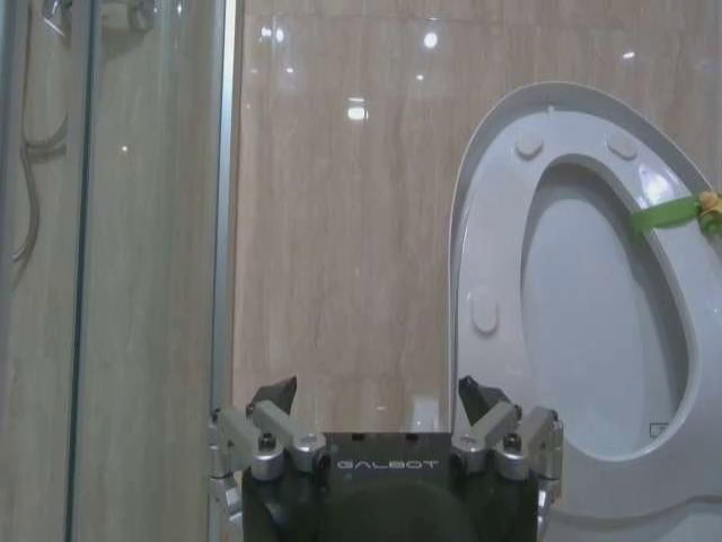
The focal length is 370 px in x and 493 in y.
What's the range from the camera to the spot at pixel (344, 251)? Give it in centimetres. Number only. 76.2
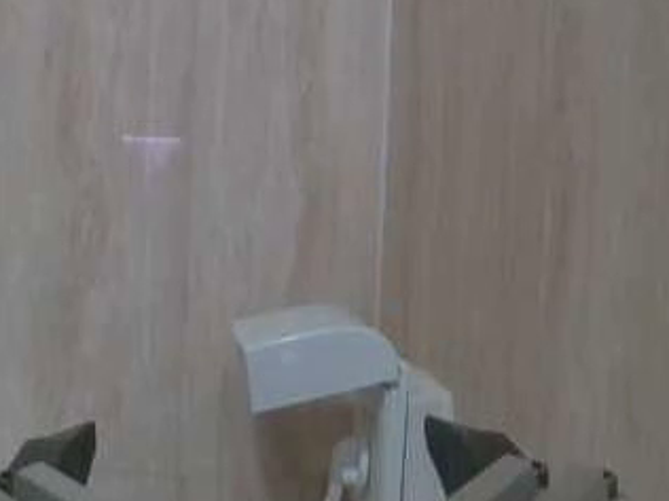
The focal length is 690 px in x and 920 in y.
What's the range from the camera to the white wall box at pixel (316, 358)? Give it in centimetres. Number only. 46.9
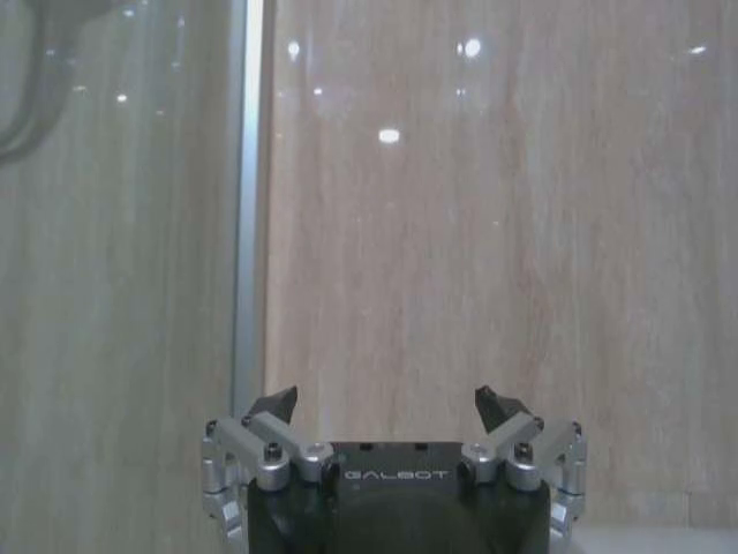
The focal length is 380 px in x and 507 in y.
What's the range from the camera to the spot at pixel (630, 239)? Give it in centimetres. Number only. 50.3
